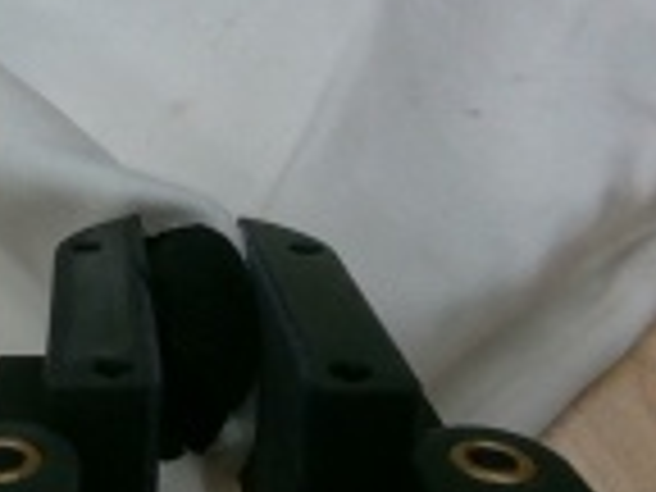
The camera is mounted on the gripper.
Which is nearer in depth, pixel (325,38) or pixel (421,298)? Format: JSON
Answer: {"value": "pixel (421,298)"}
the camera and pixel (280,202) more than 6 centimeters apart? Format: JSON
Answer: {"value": true}
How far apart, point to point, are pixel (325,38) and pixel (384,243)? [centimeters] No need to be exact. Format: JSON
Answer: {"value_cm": 5}
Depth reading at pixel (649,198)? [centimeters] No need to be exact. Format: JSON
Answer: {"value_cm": 15}
